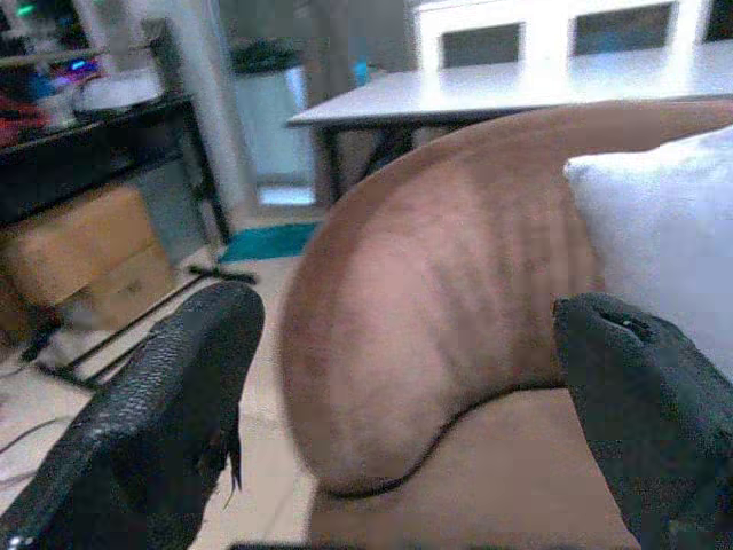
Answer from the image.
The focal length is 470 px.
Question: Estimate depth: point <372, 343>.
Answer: The camera is 53.6 centimetres from point <372, 343>.

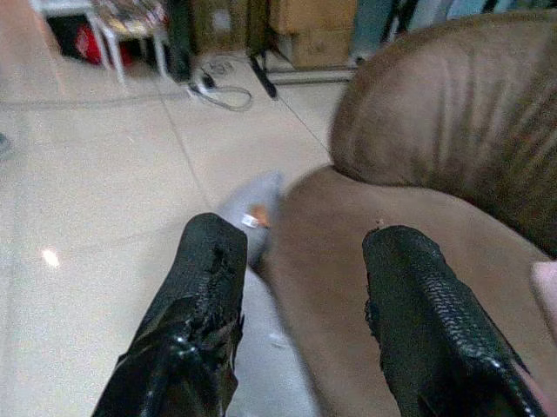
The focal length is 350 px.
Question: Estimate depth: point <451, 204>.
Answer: The camera is 77.5 centimetres from point <451, 204>.

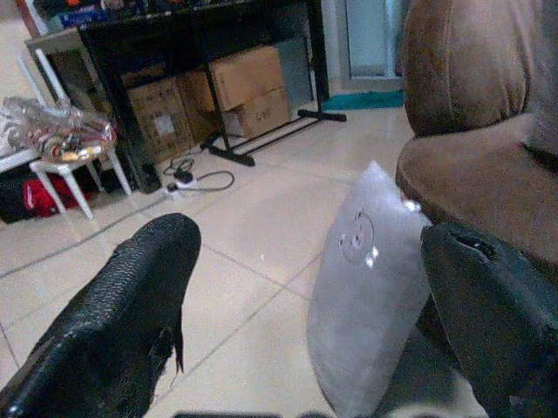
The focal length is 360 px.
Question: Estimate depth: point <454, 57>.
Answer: The camera is 63.4 centimetres from point <454, 57>.

